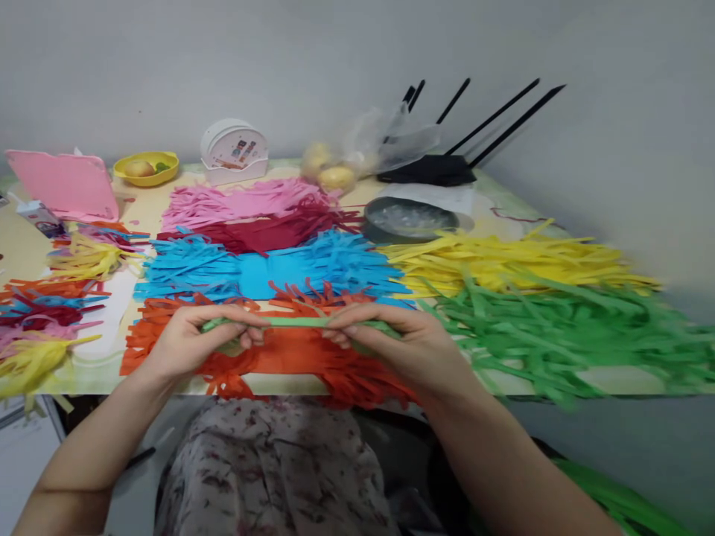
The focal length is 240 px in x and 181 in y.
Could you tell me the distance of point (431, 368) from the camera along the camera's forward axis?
0.236 meters

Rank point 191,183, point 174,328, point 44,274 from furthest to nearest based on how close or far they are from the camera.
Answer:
point 191,183
point 44,274
point 174,328

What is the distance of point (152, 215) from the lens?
0.486 meters

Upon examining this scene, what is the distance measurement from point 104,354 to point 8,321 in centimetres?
18.9

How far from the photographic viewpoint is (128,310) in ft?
0.947

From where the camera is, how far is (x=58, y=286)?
22.9 cm

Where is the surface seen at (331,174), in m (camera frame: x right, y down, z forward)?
(-0.053, -0.293, 0.617)

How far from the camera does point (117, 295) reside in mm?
293

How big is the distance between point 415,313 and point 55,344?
447mm

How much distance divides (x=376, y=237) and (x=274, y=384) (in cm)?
41.7

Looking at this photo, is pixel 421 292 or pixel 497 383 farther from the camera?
pixel 421 292

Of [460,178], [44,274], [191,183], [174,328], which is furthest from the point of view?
[460,178]

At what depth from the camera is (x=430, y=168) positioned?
82.7 centimetres

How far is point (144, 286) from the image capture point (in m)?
0.326

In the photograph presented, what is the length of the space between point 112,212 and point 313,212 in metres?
0.468

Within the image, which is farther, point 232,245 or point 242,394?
point 232,245

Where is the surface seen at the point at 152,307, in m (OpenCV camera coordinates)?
(-0.304, 0.090, 0.295)

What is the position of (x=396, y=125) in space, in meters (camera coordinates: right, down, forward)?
(0.073, -0.420, 0.655)

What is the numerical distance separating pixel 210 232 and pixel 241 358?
1.144 feet

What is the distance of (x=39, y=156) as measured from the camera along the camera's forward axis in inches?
9.53

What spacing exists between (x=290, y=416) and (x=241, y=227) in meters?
0.505

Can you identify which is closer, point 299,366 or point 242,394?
point 242,394

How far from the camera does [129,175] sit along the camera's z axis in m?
0.447
